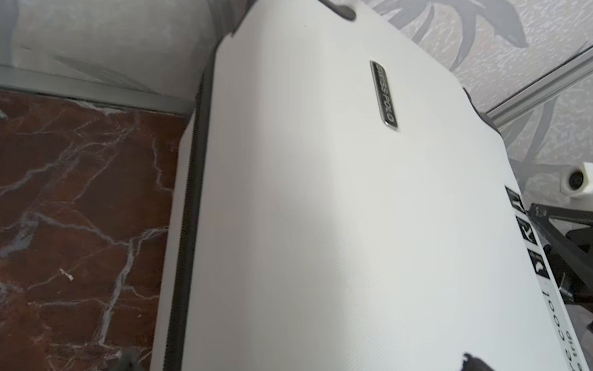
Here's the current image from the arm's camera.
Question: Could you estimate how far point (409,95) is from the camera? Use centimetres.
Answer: 25.7 cm

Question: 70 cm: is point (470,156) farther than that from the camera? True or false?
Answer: false

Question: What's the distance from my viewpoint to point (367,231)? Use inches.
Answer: 6.5 in

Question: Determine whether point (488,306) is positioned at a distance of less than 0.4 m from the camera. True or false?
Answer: true

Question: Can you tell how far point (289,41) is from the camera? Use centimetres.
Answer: 19.8 cm

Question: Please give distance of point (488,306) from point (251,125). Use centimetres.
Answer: 17.9 cm

